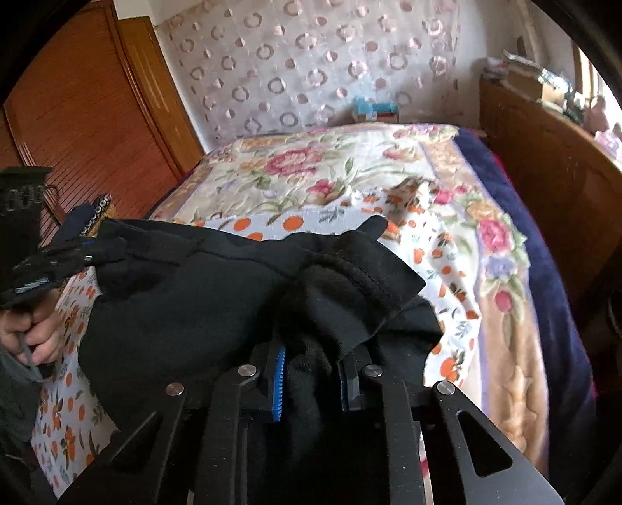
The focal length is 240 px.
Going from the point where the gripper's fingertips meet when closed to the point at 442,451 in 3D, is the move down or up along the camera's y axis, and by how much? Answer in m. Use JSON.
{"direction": "down", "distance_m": 0.019}

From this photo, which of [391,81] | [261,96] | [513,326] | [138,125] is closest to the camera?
[513,326]

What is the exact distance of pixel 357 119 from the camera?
4.762 ft

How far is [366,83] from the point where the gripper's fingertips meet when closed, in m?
1.882

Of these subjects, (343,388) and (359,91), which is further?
(359,91)

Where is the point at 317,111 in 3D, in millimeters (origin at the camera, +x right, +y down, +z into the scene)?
(64, -1200, 1620)

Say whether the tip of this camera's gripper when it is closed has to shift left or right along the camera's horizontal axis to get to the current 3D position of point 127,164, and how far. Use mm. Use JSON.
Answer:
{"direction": "left", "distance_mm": 854}

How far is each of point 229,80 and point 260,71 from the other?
0.271 metres

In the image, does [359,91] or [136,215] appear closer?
[136,215]

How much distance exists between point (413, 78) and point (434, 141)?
806 millimetres

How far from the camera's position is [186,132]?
1657mm

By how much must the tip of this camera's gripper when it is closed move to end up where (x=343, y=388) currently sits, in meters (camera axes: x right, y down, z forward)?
(0.011, 0.007, -0.053)

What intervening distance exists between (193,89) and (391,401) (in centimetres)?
232.7

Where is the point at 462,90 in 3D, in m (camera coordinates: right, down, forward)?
(1.122, -1.280, 1.157)

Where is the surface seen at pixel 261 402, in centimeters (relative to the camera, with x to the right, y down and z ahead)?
(-1.5, 4.5, 6.9)

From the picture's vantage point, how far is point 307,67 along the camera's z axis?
1.327 meters

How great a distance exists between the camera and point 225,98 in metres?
1.572

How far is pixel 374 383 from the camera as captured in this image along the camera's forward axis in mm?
74

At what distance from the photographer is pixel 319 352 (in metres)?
0.094

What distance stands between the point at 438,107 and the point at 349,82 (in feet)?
2.259

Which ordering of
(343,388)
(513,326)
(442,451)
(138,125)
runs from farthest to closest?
(138,125) → (513,326) → (343,388) → (442,451)

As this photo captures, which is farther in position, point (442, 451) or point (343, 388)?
point (343, 388)

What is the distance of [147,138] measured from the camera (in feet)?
2.987

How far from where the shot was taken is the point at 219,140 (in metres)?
1.916

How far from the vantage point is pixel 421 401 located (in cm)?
6.7

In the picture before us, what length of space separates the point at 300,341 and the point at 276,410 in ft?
0.107

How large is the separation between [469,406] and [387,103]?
192.6cm
